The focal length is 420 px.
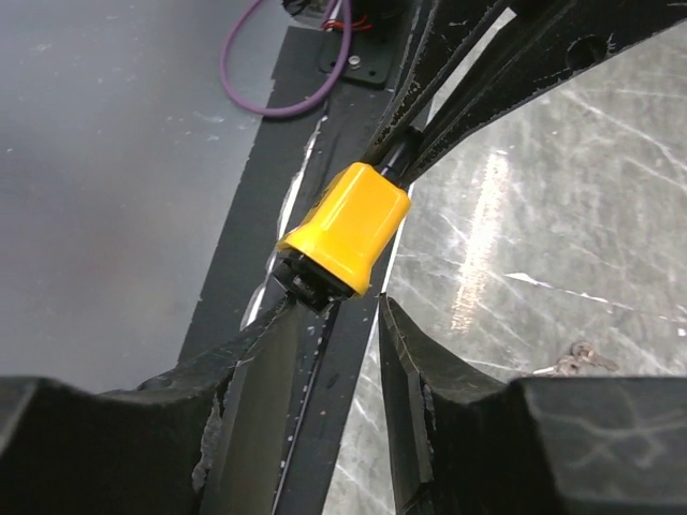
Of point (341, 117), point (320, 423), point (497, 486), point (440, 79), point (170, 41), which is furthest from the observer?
point (170, 41)

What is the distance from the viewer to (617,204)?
1.263 feet

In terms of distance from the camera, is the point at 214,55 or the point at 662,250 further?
the point at 214,55

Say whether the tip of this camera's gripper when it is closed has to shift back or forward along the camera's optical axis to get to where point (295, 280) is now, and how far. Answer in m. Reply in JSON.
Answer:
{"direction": "back", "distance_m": 0.023}

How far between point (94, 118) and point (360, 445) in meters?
0.404

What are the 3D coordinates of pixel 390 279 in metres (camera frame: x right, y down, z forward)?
(0.035, 0.021, 0.377)

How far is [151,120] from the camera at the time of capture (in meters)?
0.418

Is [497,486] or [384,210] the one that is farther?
[384,210]

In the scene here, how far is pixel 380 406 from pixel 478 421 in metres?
0.329

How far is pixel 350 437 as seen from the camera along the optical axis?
1.137 feet

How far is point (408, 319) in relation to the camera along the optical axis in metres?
0.120

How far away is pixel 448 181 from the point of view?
0.396 m

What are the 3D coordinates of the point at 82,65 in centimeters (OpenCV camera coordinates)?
(-28.2, -19.8, 43.7)

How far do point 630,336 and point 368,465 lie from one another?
247mm

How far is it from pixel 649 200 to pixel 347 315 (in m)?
0.298

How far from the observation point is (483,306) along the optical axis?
36.8 cm

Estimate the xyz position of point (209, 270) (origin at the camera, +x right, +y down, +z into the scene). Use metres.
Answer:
(-0.127, 0.014, 0.379)

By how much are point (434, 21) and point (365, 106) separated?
1.040 ft

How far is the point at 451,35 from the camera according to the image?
0.111 m

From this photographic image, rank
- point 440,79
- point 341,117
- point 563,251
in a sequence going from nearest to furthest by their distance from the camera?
point 440,79 < point 563,251 < point 341,117

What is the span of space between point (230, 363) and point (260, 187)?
0.326 meters

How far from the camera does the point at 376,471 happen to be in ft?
1.115

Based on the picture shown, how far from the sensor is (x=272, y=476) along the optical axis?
109 millimetres

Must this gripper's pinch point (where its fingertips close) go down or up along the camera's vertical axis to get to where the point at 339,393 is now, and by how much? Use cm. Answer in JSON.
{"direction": "down", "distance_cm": 9.8}

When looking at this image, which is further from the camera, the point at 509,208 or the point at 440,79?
the point at 509,208

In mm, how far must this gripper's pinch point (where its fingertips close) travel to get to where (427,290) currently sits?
235

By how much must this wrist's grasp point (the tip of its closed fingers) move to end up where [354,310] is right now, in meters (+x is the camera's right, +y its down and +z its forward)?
(0.008, 0.030, 0.224)
